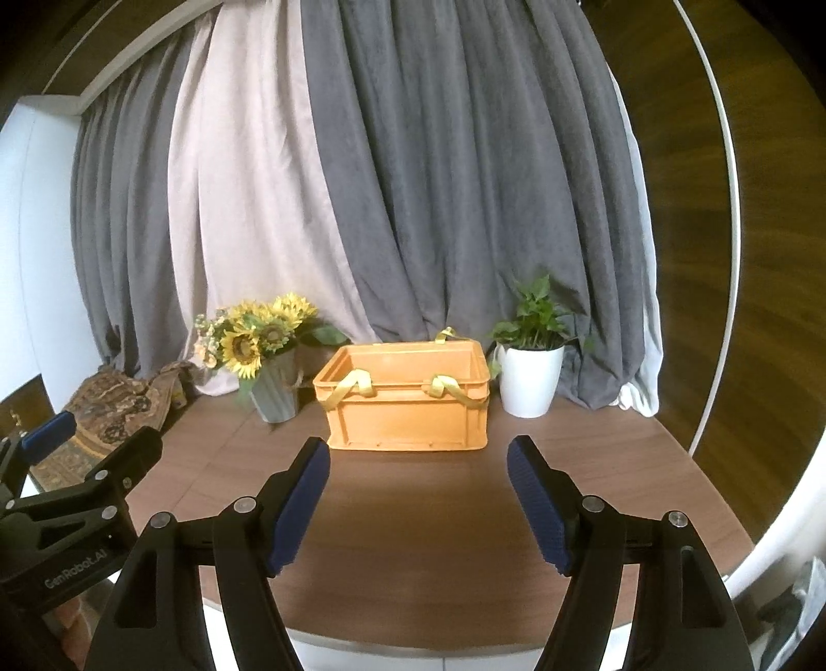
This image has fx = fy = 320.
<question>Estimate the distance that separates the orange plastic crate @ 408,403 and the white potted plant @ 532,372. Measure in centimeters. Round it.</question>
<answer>24 cm.</answer>
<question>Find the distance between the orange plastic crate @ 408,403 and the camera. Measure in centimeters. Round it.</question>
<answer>51 cm.</answer>
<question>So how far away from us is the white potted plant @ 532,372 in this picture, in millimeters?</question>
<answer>569 mm.</answer>
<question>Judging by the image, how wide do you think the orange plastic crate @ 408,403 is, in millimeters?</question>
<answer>288 mm.</answer>
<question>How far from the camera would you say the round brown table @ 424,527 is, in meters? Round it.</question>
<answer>0.39 m.</answer>
